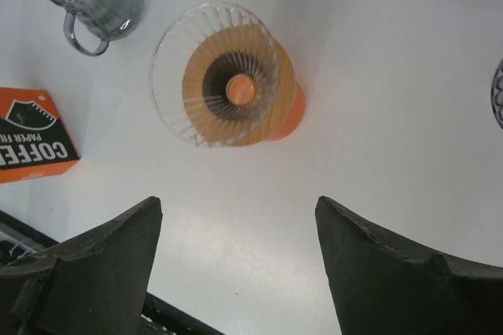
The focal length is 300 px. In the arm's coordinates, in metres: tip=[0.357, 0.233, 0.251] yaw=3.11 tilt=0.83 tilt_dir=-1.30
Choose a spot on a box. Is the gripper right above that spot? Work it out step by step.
Box: pixel (16, 148)
Spot straight below the gripper: (300, 160)
Gap right in the picture ≈ -0.372 m
Gap up in the picture ≈ 0.014 m
Picture right, in the arm's axes = (cos(yaw), sin(yaw)) = (cos(3.11), sin(3.11)) = (-1.000, 0.032)
Picture up, in the arm's axes = (-sin(yaw), cos(yaw)) = (-0.032, -1.000)
Move = gap right × picture right + gap up × picture up = -0.372 × (-1.000, 0.032) + 0.014 × (-0.032, -1.000) = (0.372, -0.026) m
Target = tip + move = (0.357, 0.233) + (0.372, -0.026) = (0.729, 0.207) m
Distance to move = √(0.372² + (-0.026)²) = 0.373 m
Lined up (within 0.02 m)? 0.373 ≥ 0.02, so no
